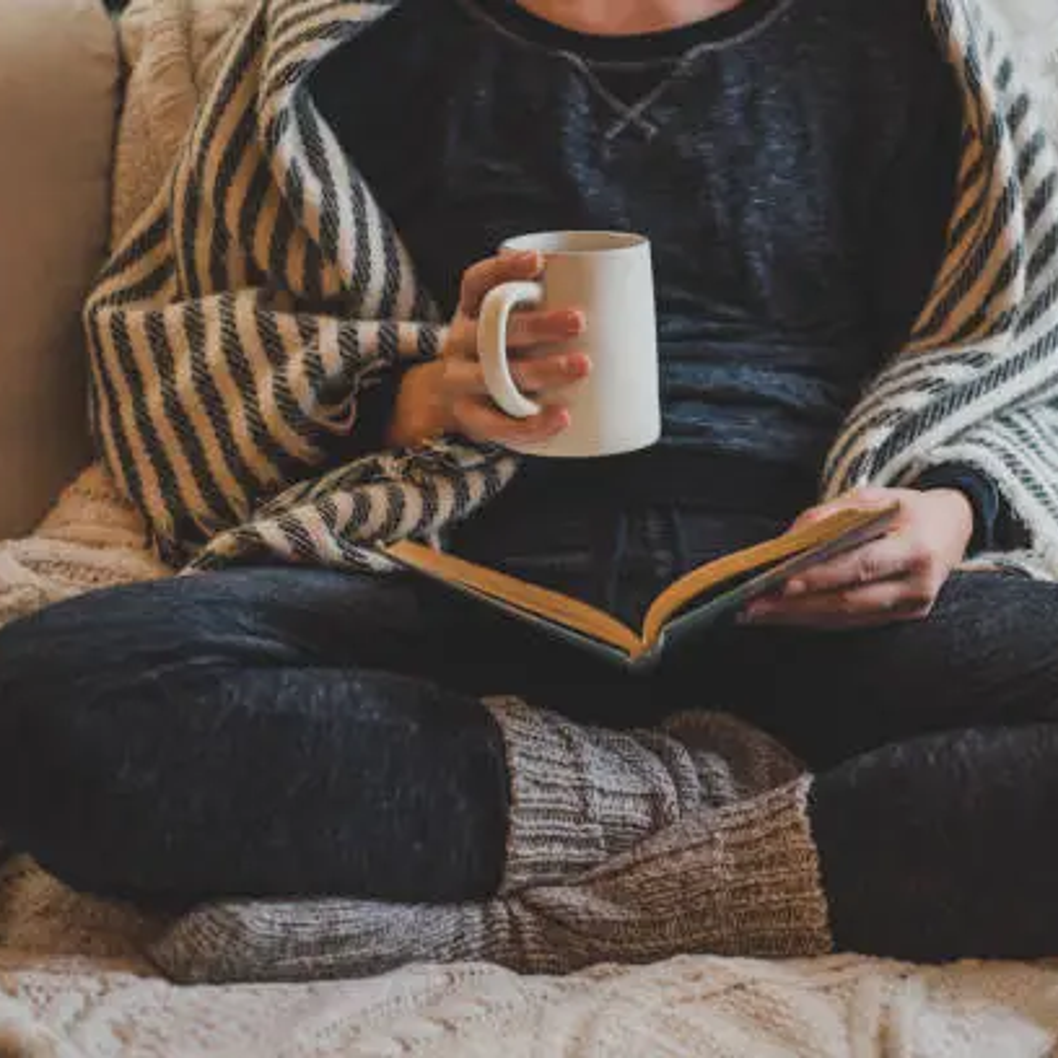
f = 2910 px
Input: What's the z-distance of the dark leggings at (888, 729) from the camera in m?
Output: 1.51 m.
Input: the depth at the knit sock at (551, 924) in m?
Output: 1.44 m.
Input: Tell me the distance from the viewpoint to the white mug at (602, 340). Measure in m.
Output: 1.39 m.
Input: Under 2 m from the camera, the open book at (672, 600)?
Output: Yes.
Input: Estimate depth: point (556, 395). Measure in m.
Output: 1.41 m.
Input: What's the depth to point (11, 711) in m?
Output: 1.40 m.
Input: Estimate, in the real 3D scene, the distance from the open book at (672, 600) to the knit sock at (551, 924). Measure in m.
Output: 0.17 m.
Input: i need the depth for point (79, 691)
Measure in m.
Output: 1.40 m.
